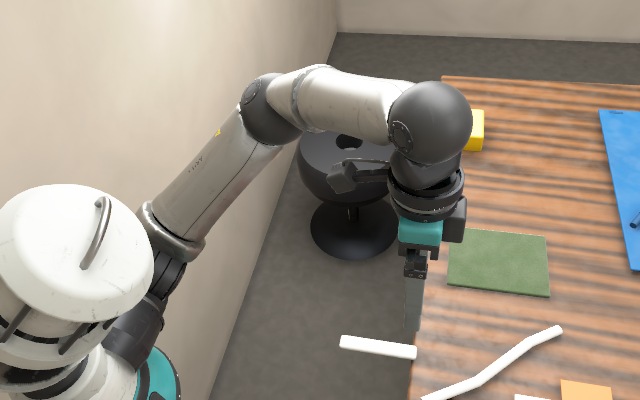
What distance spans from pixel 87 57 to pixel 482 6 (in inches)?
100.43

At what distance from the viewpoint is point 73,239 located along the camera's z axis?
42.1 cm

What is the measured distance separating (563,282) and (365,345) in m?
0.466

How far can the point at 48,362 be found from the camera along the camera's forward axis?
457 millimetres

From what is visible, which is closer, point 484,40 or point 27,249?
point 27,249

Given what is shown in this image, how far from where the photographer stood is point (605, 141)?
56.11 inches

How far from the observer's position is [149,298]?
2.288ft

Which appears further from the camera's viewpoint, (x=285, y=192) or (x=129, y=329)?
(x=285, y=192)

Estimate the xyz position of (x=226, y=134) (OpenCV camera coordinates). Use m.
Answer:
(-0.116, -0.081, 0.652)

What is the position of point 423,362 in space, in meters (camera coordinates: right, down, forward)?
(0.211, 0.331, 1.073)

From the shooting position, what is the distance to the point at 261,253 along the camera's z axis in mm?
2216

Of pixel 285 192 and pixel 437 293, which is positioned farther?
pixel 285 192

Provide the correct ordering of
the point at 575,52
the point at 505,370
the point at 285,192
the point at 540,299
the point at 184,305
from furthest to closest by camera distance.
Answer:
the point at 575,52
the point at 285,192
the point at 184,305
the point at 540,299
the point at 505,370

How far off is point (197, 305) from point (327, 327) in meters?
0.536

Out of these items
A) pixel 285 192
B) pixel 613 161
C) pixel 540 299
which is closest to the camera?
pixel 540 299

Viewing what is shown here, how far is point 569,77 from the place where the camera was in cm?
282.2

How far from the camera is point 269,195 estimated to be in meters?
2.274

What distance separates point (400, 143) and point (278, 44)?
186.3 centimetres

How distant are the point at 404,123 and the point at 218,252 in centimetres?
143.3

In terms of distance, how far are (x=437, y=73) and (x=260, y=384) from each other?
194.8cm

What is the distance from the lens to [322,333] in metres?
1.947

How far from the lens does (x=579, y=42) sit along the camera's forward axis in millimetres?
3027

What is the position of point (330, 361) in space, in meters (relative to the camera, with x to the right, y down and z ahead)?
(0.037, 0.573, 1.872)
